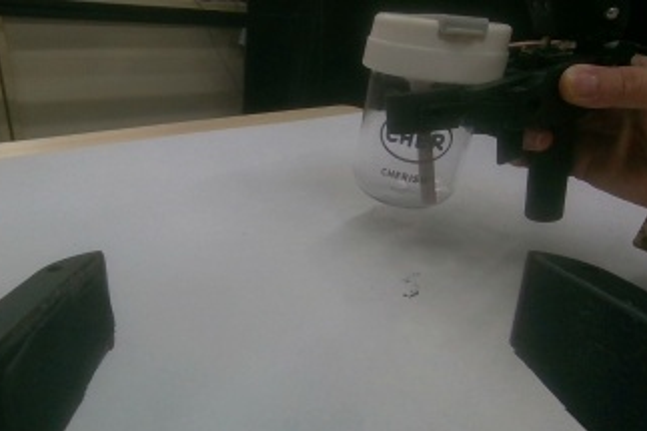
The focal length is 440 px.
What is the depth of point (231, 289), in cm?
24.6
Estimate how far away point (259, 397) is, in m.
0.18
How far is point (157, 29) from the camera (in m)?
1.51
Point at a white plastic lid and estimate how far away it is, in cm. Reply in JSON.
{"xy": [447, 49], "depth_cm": 23.5}
